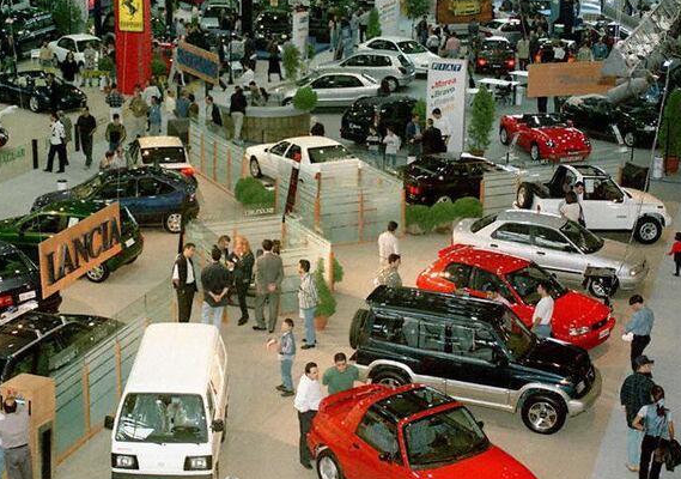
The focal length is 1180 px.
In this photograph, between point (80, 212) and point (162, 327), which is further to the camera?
point (80, 212)

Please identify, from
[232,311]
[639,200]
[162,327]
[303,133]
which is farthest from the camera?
[303,133]

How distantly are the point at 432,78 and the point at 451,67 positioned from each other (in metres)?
0.53

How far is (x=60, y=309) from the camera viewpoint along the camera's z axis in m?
18.4

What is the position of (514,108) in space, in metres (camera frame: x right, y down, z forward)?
(5.12, -3.87, 35.05)

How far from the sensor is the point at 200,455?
1220cm

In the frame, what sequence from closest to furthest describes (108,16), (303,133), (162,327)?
(162,327)
(303,133)
(108,16)

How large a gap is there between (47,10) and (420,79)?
15076 millimetres

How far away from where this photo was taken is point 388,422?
12.3 meters

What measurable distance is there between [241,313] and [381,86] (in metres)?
17.4

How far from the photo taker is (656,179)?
26.9 metres

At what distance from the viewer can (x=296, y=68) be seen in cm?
3780

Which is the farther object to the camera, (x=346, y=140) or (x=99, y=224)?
(x=346, y=140)

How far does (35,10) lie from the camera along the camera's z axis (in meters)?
44.8

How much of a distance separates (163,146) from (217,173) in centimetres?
143

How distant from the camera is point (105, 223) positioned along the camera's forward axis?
1612cm

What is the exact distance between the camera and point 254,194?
75.4ft

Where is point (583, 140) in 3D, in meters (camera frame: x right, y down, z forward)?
(5.69, -2.32, 27.88)

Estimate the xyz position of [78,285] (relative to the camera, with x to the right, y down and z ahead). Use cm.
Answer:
(-433, 76, 1945)

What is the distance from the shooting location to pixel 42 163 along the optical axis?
2759cm

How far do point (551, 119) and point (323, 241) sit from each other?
12.4 meters

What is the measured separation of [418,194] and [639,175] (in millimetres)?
4998
